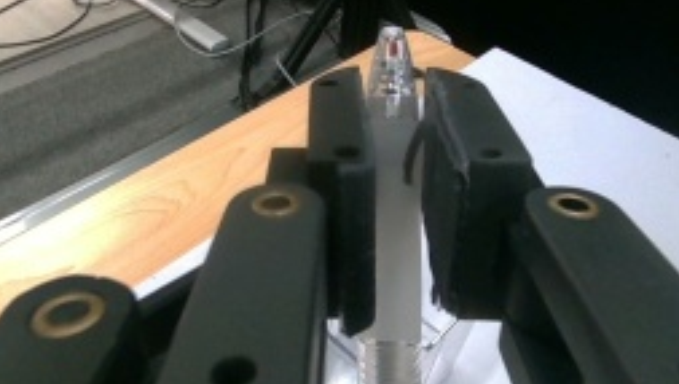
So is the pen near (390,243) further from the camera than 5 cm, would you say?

yes

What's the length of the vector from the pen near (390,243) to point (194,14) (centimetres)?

about 185.2 cm

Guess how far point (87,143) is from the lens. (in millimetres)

about 1347 mm

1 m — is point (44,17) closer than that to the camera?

no

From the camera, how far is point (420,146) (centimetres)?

about 10.3 cm

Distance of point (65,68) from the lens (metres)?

about 1.542 m

